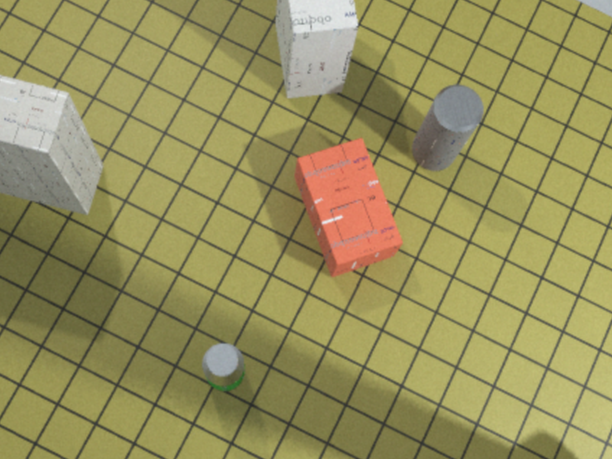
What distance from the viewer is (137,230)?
1.01 metres

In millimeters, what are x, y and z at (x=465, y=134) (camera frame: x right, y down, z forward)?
(167, -99, 938)

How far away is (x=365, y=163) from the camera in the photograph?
38.52 inches

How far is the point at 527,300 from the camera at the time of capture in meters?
1.02

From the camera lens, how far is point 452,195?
104.5 centimetres

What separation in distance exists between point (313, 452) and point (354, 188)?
29.0 cm

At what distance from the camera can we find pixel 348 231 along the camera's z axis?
37.69 inches

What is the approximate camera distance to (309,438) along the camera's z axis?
964 millimetres

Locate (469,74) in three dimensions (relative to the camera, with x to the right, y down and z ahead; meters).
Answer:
(0.198, -0.187, 1.086)

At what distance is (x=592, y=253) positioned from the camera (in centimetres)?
103.8

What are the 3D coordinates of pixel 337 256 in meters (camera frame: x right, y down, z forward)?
(0.033, 0.029, 0.950)

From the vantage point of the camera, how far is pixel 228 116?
105.3 centimetres

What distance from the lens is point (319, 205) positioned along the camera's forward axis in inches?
37.90

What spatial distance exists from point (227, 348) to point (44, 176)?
0.25 meters
